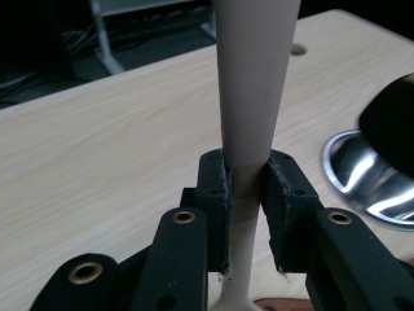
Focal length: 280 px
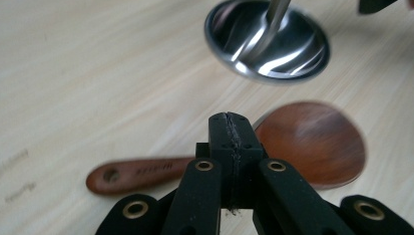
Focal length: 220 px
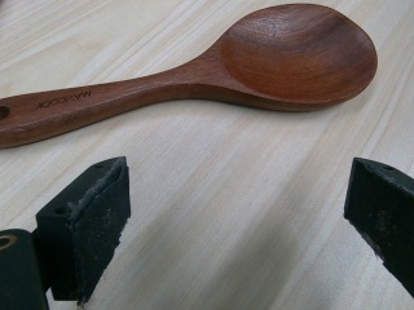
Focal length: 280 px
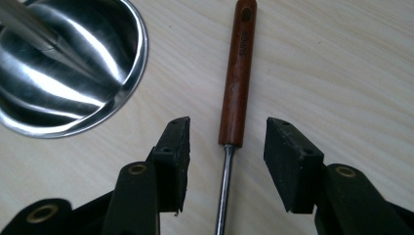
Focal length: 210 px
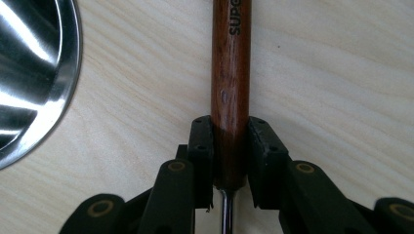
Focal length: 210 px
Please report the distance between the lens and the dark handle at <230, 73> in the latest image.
approx. 0.081 metres

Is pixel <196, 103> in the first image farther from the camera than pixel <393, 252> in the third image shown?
yes

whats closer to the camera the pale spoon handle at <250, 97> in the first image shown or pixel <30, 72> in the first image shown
the pale spoon handle at <250, 97> in the first image shown

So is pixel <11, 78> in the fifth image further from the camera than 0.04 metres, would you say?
yes

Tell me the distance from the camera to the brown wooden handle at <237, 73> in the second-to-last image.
approx. 0.156 metres

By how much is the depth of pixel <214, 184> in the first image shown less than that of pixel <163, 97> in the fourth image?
0.093 metres

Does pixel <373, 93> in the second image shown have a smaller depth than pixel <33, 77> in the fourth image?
no

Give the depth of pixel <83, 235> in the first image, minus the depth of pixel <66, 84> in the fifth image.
0.150 metres

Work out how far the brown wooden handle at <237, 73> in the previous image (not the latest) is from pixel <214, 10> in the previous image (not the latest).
approx. 0.073 metres

